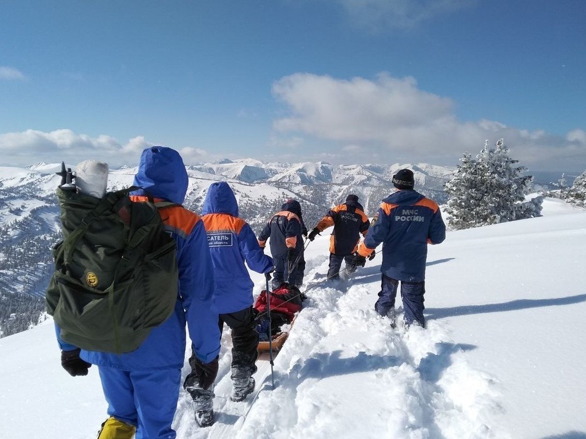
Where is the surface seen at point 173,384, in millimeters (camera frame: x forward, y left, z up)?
(2241, 866, -1206)

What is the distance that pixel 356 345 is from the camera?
3987mm

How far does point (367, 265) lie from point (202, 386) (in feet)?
22.4

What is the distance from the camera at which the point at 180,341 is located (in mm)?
2272

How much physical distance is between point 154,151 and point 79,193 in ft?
2.78

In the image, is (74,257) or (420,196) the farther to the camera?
(420,196)

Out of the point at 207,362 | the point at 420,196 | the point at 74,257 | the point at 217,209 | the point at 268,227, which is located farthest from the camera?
the point at 268,227

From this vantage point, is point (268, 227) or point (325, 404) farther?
point (268, 227)

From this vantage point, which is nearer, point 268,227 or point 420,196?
point 420,196

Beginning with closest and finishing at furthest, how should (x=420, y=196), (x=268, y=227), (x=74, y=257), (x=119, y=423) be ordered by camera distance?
(x=74, y=257), (x=119, y=423), (x=420, y=196), (x=268, y=227)

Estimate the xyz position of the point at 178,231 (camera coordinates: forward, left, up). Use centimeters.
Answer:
(221, 82, -9)

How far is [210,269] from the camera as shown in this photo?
2356mm

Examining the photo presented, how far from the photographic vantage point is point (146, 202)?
2013 millimetres

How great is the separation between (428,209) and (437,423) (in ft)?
8.92

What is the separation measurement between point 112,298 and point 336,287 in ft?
19.6

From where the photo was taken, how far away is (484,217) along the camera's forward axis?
2281 cm

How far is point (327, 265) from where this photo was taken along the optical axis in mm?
10014

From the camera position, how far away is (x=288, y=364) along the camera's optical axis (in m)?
3.89

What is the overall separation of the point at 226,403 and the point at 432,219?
11.9ft

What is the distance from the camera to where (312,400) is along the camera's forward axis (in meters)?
3.00

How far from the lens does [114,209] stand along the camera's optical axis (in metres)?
1.78

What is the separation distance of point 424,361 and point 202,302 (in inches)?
106

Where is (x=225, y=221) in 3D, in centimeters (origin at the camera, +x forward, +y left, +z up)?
(379, 83, -2)
